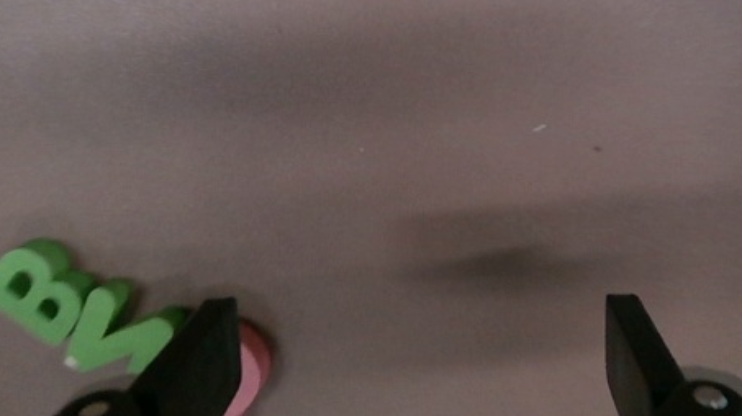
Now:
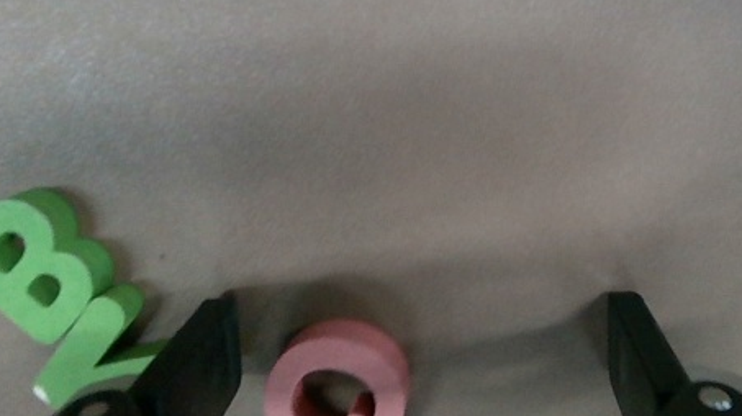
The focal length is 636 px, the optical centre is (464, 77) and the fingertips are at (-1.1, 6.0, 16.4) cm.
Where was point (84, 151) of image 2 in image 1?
[74, 214]
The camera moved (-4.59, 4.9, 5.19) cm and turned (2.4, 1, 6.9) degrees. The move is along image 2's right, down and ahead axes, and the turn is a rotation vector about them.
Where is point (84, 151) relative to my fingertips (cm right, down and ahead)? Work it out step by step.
Match in image 1: (74, 214)
Lens distortion: small
Corrected for the turn = (74, 214) rotated by (-2.4, -1, -6.9) degrees = (75, 292)
Disparity in y = 292 - 151 = 141 px
Pixels from centre = 292 - 77 = 215 px
Depth = (focal length × move down - pixels from centre × move ahead) / disparity = (636 × 4.9 - 215 × 5.19) / 141 = (3116.4 - 1115.85) / 141 = 2000.55 / 141 = 14.2 cm
Right of the camera = (x - centre x) × depth / focal length = (84 - 464) × 14.2 / 636 = -8.5 cm
Down from the camera = (y - centre y) × depth / focal length = (151 - 77) × 14.2 / 636 = 1.7 cm
From the fingertips = (right, down, depth) - fingertips = (-8.5, 1.7, 14.2) - (-1.1, 6.0, 16.4) = (-7.4, -4.3, -2.2) cm
Between the fingers? no
